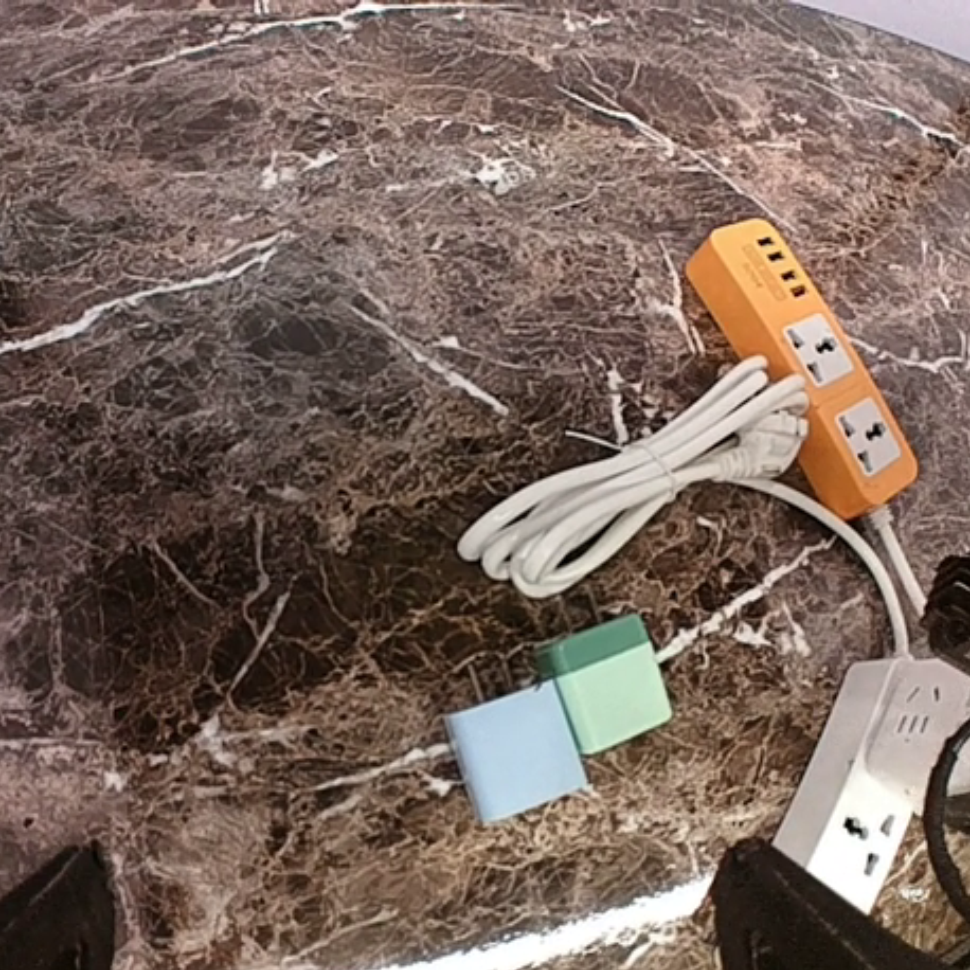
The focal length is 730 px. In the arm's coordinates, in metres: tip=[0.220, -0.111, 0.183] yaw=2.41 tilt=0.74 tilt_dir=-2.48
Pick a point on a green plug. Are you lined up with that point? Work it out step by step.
Green plug: at (604, 668)
Spot straight below the gripper: (349, 797)
Offset right in the image ≈ 0.092 m
Offset up in the image ≈ 0.045 m
Image right, in the arm's axes = (cos(yaw), sin(yaw)) = (cos(2.41), sin(2.41)) = (-0.744, 0.668)
Image up, in the arm's axes = (-sin(yaw), cos(yaw)) = (-0.668, -0.744)
Move = offset right · image right + offset up · image up = 0.092 · (-0.744, 0.668) + 0.045 · (-0.668, -0.744) = (-0.099, 0.028) m
New position = tip + move = (0.220, -0.111) + (-0.099, 0.028) = (0.121, -0.083) m
Distance to move = √((-0.099)² + 0.028²) = 0.103 m
Lined up (within 0.02 m)? 0.103 ≥ 0.02, so no
